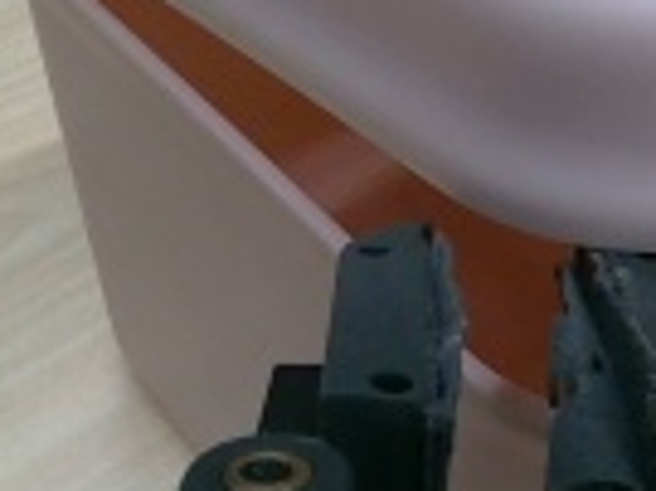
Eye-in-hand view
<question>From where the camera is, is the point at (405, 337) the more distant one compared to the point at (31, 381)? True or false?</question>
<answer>false</answer>
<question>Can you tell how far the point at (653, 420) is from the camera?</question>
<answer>76 mm</answer>
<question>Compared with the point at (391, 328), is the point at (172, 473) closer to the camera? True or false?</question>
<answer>false</answer>
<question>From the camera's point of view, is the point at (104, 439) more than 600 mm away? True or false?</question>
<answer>false</answer>
